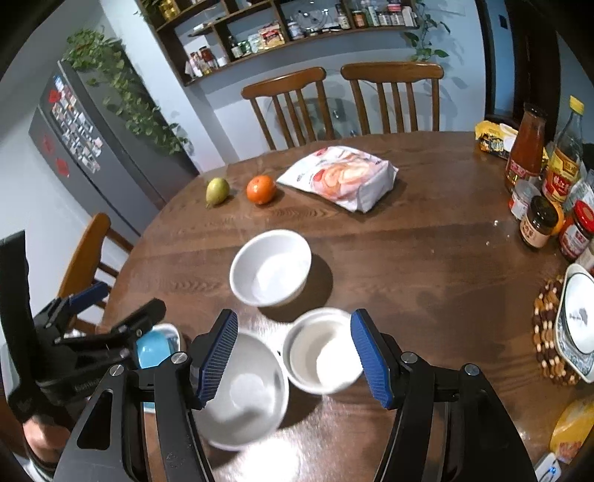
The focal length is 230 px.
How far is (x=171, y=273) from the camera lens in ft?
1.38

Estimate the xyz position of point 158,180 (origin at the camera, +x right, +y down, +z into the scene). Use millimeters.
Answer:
(-800, -432, 1126)

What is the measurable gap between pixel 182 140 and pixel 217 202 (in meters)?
1.04

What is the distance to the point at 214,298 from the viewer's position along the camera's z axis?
13.72 inches

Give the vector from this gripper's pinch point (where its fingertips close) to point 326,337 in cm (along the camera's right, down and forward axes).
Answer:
(3.2, 5.4, 10.5)

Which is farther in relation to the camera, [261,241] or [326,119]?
[326,119]

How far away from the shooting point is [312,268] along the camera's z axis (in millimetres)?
327

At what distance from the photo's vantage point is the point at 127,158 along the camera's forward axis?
2.937 ft

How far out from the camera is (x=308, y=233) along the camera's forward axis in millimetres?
368

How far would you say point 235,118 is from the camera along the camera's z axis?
1229 millimetres

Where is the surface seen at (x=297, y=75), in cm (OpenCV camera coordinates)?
(1.4, -82.9, 82.2)

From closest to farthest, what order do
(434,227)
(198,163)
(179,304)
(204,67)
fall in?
(434,227) < (179,304) < (204,67) < (198,163)

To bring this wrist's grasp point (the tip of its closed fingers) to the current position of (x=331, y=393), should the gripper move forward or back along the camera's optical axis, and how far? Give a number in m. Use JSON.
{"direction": "forward", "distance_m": 0.089}

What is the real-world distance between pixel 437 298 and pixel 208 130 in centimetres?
141.9

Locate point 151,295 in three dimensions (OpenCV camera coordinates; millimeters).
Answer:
(-299, 86, 406)

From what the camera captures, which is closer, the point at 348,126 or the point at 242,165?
the point at 242,165

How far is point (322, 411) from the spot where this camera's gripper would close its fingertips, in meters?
0.16

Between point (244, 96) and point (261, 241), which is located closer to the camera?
point (261, 241)

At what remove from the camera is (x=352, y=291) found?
28.6 cm

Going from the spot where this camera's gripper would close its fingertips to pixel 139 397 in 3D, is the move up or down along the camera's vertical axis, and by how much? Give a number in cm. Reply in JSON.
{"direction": "down", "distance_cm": 1.9}

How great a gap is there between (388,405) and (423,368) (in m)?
0.02

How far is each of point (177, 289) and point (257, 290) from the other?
184 millimetres

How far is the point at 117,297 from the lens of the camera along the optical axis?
17.68 inches

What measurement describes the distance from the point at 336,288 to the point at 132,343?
0.799 ft

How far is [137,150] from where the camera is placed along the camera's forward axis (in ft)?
3.11

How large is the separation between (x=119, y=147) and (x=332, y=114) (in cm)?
120.1

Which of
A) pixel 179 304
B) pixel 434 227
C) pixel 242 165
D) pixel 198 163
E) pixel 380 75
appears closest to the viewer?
pixel 434 227
